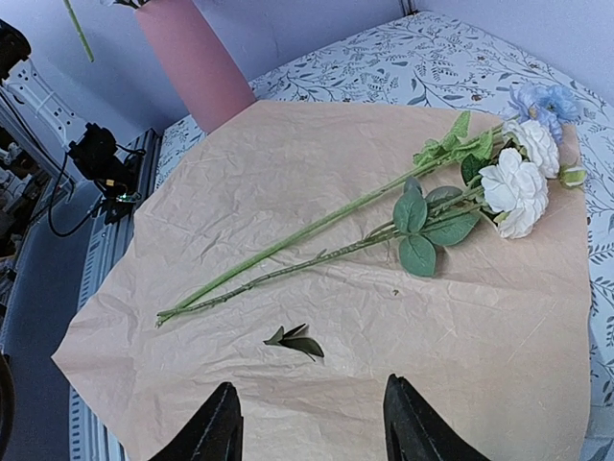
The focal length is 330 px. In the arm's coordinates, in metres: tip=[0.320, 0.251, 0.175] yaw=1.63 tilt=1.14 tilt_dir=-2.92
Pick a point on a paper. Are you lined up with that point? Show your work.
Paper: pixel (486, 336)
Spot straight below the gripper: (373, 420)
Gap right in the image ≈ 0.090 m
Gap up in the image ≈ 0.054 m
Image right, in the arm's axes = (cos(yaw), sin(yaw)) = (cos(1.63), sin(1.63)) = (-0.059, 0.998)
Image up, in the arm's axes = (-sin(yaw), cos(yaw)) = (-0.998, -0.059)
Move = gap right * image right + gap up * image up = 0.090 * (-0.059, 0.998) + 0.054 * (-0.998, -0.059) = (-0.059, 0.087) m
Goal = tip + move = (0.320, 0.251) + (-0.059, 0.087) = (0.261, 0.338) m
Length of the move = sqrt((-0.059)^2 + 0.087^2) = 0.105 m
Lined up (within 0.02 m)? 0.105 >= 0.02, so no
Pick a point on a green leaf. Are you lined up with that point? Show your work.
Green leaf: pixel (416, 252)
Spot straight below the gripper: (373, 420)
Gap right in the image ≈ 0.048 m
Gap up in the image ≈ 0.138 m
Image right, in the arm's axes = (cos(yaw), sin(yaw)) = (cos(1.63), sin(1.63)) = (-0.059, 0.998)
Image up, in the arm's axes = (-sin(yaw), cos(yaw)) = (-0.998, -0.059)
Move = gap right * image right + gap up * image up = 0.048 * (-0.059, 0.998) + 0.138 * (-0.998, -0.059) = (-0.141, 0.040) m
Goal = tip + move = (0.320, 0.251) + (-0.141, 0.040) = (0.179, 0.291) m
Length of the move = sqrt((-0.141)^2 + 0.040^2) = 0.147 m
Lined up (within 0.02 m)? 0.147 >= 0.02, so no
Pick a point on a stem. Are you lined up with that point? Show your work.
Stem: pixel (367, 242)
Spot straight below the gripper: (373, 420)
Gap right in the image ≈ 0.006 m
Gap up in the image ≈ 0.159 m
Image right, in the arm's axes = (cos(yaw), sin(yaw)) = (cos(1.63), sin(1.63)) = (-0.059, 0.998)
Image up, in the arm's axes = (-sin(yaw), cos(yaw)) = (-0.998, -0.059)
Move = gap right * image right + gap up * image up = 0.006 * (-0.059, 0.998) + 0.159 * (-0.998, -0.059) = (-0.159, -0.003) m
Goal = tip + move = (0.320, 0.251) + (-0.159, -0.003) = (0.161, 0.248) m
Length of the move = sqrt((-0.159)^2 + (-0.003)^2) = 0.159 m
Lined up (within 0.02 m)? 0.159 >= 0.02, so no
